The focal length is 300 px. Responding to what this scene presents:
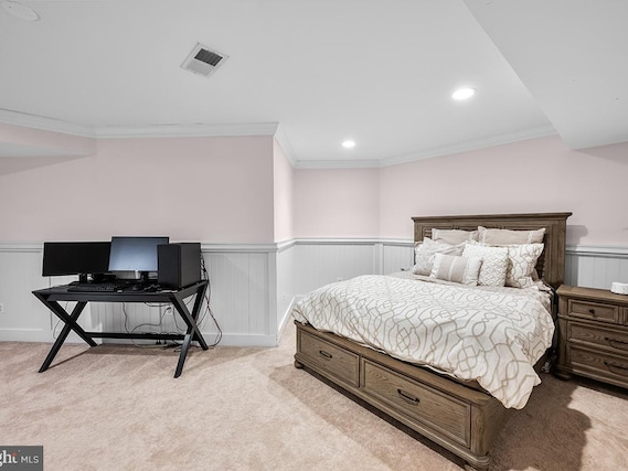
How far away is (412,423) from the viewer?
5.80ft

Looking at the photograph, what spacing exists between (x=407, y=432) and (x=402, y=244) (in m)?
2.73

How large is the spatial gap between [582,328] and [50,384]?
14.3ft

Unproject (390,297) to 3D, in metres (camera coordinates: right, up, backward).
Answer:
(0.57, -0.46, -2.20)

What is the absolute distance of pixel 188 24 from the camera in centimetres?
155

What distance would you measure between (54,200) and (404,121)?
3.81m

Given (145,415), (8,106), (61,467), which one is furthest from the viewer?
(8,106)

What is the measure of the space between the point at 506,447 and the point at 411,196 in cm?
307

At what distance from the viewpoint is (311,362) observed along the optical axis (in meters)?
2.54

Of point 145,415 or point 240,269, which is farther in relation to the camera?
point 240,269

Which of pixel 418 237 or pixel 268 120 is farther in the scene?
pixel 418 237

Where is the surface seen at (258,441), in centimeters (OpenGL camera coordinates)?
(-33, -124, -179)

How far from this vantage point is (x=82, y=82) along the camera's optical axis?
220cm

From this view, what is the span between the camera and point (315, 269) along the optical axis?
4684mm

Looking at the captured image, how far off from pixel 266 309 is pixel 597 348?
9.41 feet

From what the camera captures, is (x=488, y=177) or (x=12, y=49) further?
(x=488, y=177)

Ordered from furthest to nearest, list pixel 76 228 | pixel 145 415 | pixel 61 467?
pixel 76 228
pixel 145 415
pixel 61 467

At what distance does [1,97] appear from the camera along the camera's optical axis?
2.47 metres

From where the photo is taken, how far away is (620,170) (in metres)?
2.60

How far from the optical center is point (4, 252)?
333 centimetres

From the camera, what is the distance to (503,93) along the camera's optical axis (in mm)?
2272

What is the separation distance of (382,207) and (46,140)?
4.07m

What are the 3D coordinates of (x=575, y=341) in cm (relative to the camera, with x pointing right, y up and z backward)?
(212, -86, -234)
